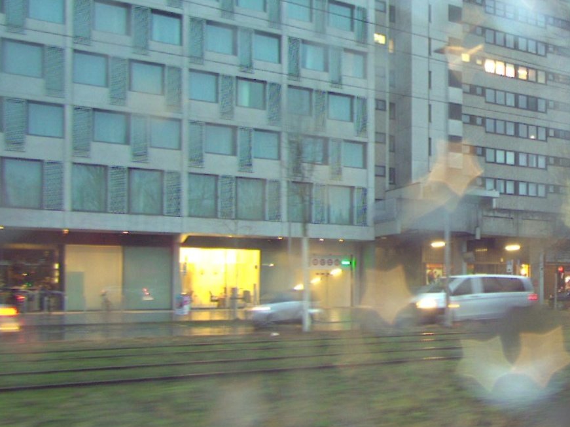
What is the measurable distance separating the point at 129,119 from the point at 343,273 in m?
16.3

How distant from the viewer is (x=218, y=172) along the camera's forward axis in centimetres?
3875

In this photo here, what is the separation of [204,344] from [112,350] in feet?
6.01

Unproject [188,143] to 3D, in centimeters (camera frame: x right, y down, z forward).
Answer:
(-517, -367, 3810)

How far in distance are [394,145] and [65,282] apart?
29.7 m

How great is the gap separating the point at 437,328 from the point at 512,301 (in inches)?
287

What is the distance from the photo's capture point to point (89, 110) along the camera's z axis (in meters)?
36.9

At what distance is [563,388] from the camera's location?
7.06 meters

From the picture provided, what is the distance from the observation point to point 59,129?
36234 millimetres

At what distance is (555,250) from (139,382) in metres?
45.5

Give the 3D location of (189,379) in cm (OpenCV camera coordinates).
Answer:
(-120, 205, 850)

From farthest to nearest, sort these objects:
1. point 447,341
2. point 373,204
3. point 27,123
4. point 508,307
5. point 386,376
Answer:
point 373,204, point 27,123, point 508,307, point 447,341, point 386,376

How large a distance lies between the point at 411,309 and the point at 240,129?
2027cm

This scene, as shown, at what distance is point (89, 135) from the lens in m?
36.7

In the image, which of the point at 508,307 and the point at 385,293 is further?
the point at 385,293

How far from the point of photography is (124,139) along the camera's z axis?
3723cm

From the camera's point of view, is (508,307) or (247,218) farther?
(247,218)

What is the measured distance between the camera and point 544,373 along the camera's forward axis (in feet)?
27.3

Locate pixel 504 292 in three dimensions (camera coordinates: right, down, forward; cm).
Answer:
(792, 271, 2227)

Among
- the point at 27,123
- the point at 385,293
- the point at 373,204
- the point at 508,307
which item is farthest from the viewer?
the point at 385,293

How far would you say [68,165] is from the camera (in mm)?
36061

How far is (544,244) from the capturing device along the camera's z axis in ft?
130
